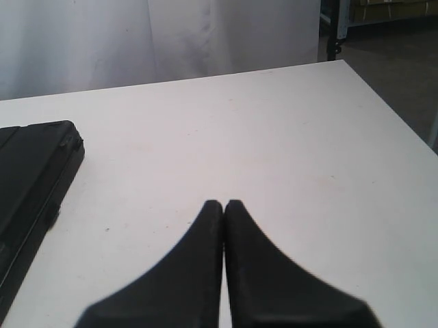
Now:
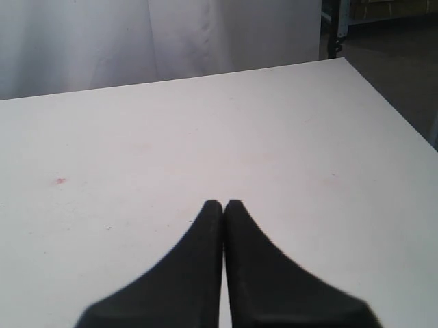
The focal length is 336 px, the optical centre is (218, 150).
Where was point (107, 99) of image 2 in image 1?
[107, 100]
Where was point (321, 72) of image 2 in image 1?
[321, 74]
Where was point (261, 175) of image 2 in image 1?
[261, 177]
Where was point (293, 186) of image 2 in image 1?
[293, 188]
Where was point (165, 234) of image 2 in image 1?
[164, 236]
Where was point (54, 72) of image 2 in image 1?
[53, 72]
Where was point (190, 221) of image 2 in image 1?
[189, 223]
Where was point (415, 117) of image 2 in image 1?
[414, 119]
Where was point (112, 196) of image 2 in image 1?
[111, 197]
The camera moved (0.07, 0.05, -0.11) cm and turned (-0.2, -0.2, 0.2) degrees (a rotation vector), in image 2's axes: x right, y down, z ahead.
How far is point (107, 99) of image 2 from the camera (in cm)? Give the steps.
In image 1: (107, 100)
Lens distortion: small
Corrected for the turn = (107, 100) rotated by (0.2, 0.2, -0.2) degrees = (108, 99)
Parallax in x = 108 − 107 = 1 px, too small to triangulate
Depth by eye ≈ 62.6 cm
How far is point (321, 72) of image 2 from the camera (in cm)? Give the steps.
In image 1: (321, 74)
Lens distortion: small
Corrected for the turn = (321, 74) rotated by (0.2, 0.2, -0.2) degrees = (322, 72)
Parallax in x = 322 − 321 = 1 px, too small to triangulate
Depth by eye ≈ 61.9 cm
